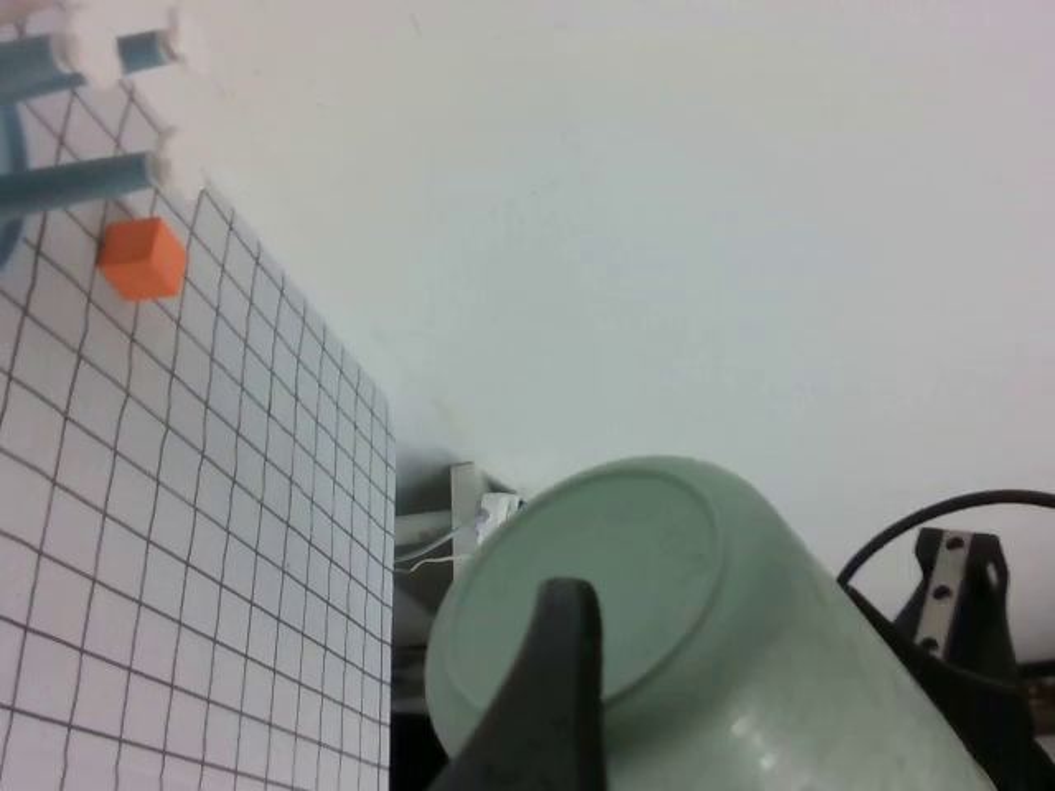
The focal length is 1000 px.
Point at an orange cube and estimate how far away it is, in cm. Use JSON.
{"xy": [142, 259], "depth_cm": 39.4}
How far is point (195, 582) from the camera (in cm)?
43.1
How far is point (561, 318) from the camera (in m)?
0.656
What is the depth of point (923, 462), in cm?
82.4
